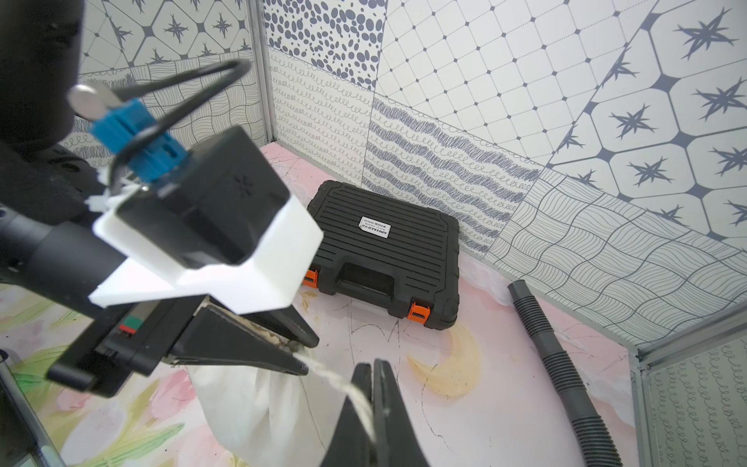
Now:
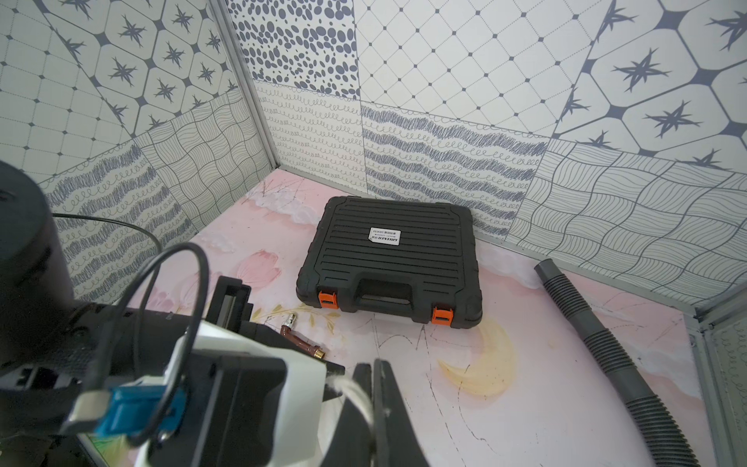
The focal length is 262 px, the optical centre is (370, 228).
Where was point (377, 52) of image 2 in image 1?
[402, 49]
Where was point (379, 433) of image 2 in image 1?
on the gripper
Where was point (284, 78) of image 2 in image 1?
[301, 52]
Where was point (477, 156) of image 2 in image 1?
[474, 170]
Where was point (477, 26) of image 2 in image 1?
[500, 47]
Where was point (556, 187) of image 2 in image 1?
[541, 215]
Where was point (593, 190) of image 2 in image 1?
[573, 223]
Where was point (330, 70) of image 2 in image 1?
[351, 55]
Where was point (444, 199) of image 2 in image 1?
[435, 206]
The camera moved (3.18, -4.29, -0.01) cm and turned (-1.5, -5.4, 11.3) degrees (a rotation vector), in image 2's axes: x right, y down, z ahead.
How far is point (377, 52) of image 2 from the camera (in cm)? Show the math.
In image 1: (402, 49)
Lens distortion: small, but non-square pixels can throw off triangulation
Depth ≈ 54.6 cm
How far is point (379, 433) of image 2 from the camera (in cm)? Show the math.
In image 1: it moves with the camera, so can't triangulate
Depth ≈ 6.4 cm
